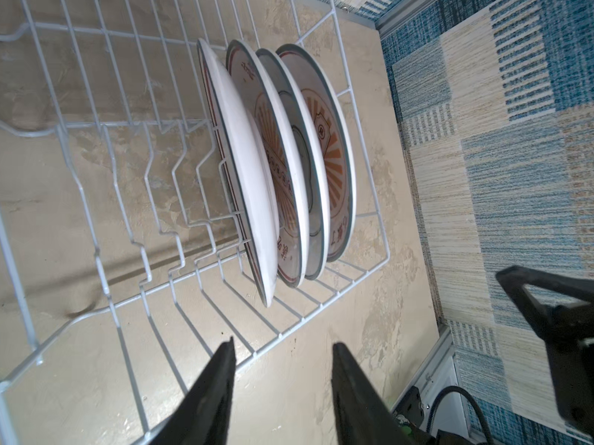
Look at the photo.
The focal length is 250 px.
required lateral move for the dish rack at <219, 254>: left
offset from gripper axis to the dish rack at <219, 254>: left 7.9 cm, then down 8.4 cm
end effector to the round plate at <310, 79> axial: 13.9 cm
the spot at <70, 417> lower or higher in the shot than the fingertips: lower
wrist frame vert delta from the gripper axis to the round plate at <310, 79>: up 8.9 cm
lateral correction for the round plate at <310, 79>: right
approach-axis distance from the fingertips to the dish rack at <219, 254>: 18.5 cm
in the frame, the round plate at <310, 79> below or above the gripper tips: above
